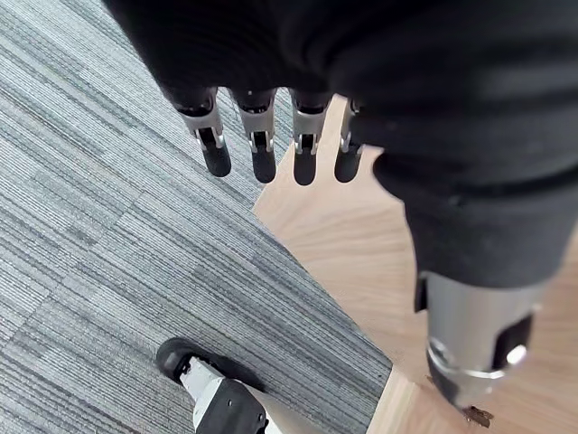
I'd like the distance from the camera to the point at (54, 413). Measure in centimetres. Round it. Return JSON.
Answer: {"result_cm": 39}
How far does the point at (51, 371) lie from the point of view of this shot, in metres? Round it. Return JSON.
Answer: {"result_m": 0.39}
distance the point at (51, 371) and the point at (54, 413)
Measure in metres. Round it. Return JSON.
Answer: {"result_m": 0.06}
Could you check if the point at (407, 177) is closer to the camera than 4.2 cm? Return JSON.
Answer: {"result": false}
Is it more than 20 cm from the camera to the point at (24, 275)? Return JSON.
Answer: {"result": true}
